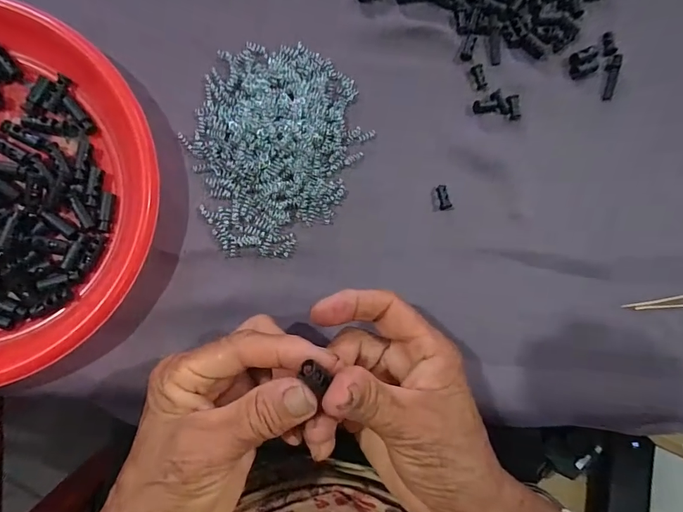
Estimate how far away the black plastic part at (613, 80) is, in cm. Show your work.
Edge pixels: (616, 53), (604, 101)
Physical span ≈ 3.8 cm
Apparent span = √((616 - 604)² + (101 - 53)²) = 49 px
Focal length ≈ 400 px
Depth = focal length × physical span / apparent span = 400 × 3.8 / 49 = 31.0 cm
